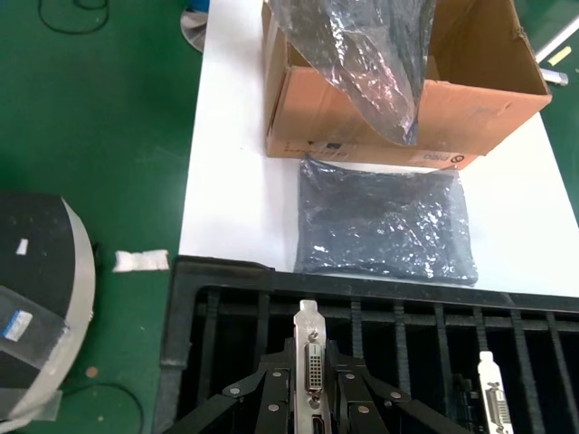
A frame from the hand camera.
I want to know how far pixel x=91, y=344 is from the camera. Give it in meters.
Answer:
0.88 m
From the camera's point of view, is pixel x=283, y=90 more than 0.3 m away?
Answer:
yes
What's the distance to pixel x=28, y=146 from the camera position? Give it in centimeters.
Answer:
106 cm
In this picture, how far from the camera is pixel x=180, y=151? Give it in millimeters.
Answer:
1170 mm
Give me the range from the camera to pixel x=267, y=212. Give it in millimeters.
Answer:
444 mm
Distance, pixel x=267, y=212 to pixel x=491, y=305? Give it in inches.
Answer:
10 in
